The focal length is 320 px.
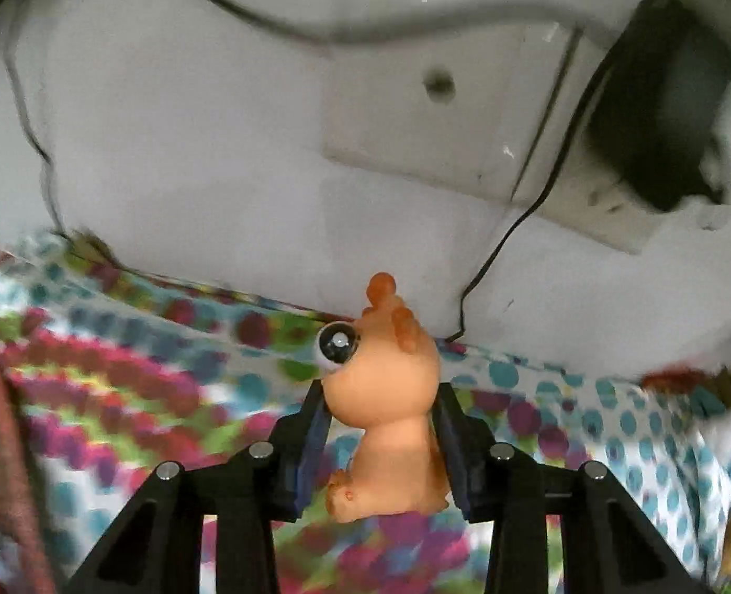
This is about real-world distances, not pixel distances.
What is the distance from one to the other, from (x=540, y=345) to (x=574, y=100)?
166 mm

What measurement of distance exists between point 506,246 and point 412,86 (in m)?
0.09

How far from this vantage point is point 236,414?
0.589 ft

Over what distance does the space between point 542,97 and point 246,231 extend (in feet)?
0.55

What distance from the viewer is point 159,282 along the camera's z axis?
9.26 inches

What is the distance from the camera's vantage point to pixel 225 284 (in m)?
0.22

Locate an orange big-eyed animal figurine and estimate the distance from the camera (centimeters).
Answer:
(381, 402), 9.5 centimeters

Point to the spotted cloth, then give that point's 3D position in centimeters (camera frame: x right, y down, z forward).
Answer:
[125, 360], at (-17.9, 4.6, 18.7)

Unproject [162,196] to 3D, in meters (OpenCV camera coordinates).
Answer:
(-0.131, -0.065, 0.170)

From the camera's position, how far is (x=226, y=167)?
5.87 inches

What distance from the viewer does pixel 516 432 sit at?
0.19 meters

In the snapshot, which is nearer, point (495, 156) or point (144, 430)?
point (495, 156)

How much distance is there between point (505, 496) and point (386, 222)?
131mm

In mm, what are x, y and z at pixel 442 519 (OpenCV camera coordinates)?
(44, 131, 152)

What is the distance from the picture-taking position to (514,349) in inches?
8.31

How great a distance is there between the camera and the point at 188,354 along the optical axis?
0.20 m

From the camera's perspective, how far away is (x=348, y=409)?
98mm

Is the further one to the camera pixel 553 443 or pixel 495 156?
pixel 553 443

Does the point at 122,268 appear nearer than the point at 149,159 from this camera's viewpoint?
No

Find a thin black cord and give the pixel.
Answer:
[501,245]

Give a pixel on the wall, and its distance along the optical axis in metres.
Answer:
(203, 177), 0.156 metres
